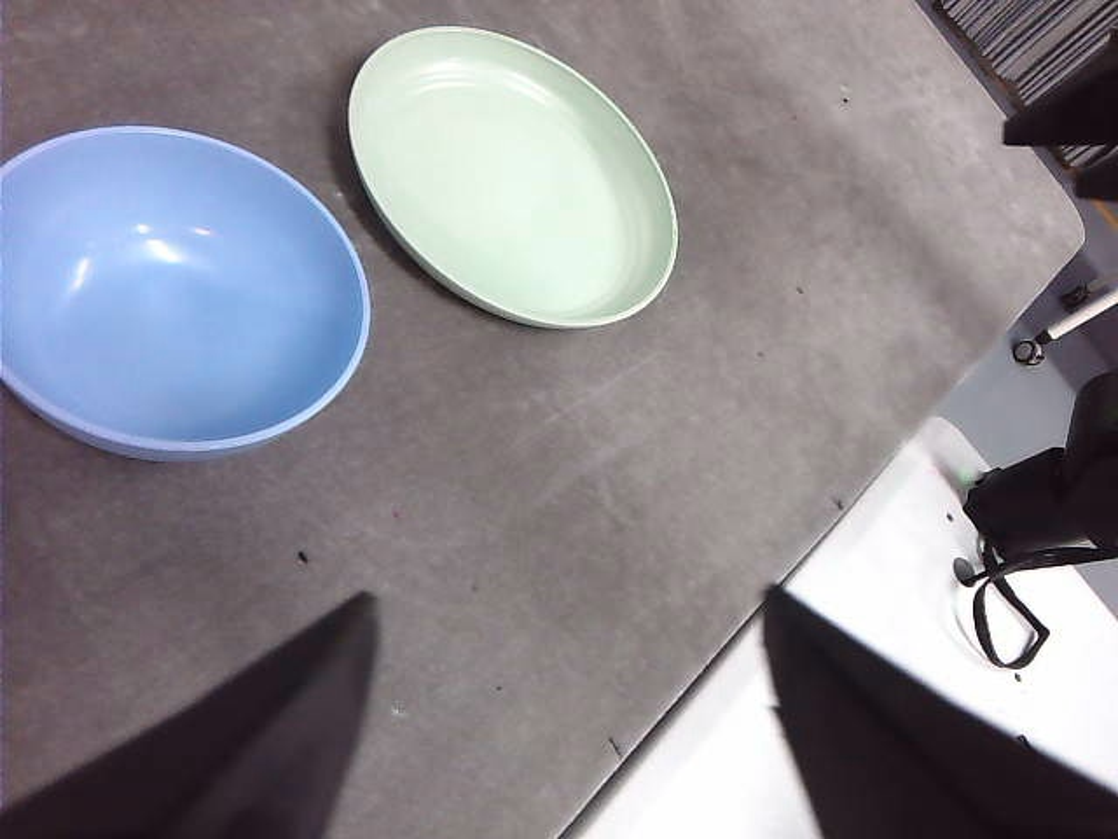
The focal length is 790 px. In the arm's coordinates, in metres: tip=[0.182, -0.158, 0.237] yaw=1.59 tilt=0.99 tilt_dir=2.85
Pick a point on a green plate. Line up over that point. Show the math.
Green plate: at (512, 170)
Spot straight below the gripper: (325, 792)
Offset right in the picture ≈ 0.050 m
Offset up in the picture ≈ 0.335 m
Picture right, in the arm's axes = (cos(yaw), sin(yaw)) = (cos(1.59), sin(1.59)) = (-0.019, 1.000)
Picture up, in the arm's axes = (-sin(yaw), cos(yaw)) = (-1.000, -0.019)
Move = offset right × picture right + offset up × picture up = 0.050 × (-0.019, 1.000) + 0.335 × (-1.000, -0.019) = (-0.336, 0.044) m
Target = tip + move = (0.182, -0.158) + (-0.336, 0.044) = (-0.154, -0.114) m
Distance to move = √((-0.336)² + 0.044²) = 0.339 m
Lined up already (within 0.02 m)? 0.339 ≥ 0.02, so no
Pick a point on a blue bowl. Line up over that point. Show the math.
Blue bowl: at (173, 289)
Spot straight below the gripper: (325, 792)
Offset right in the picture ≈ -0.096 m
Offset up in the picture ≈ 0.184 m
Picture right, in the arm's axes = (cos(yaw), sin(yaw)) = (cos(1.59), sin(1.59)) = (-0.019, 1.000)
Picture up, in the arm's axes = (-sin(yaw), cos(yaw)) = (-1.000, -0.019)
Move = offset right × picture right + offset up × picture up = -0.096 × (-0.019, 1.000) + 0.184 × (-1.000, -0.019) = (-0.182, -0.099) m
Target = tip + move = (0.182, -0.158) + (-0.182, -0.099) = (0.000, -0.257) m
Distance to move = √((-0.182)² + (-0.099)²) = 0.207 m
Lined up already (within 0.02 m)? 0.207 ≥ 0.02, so no
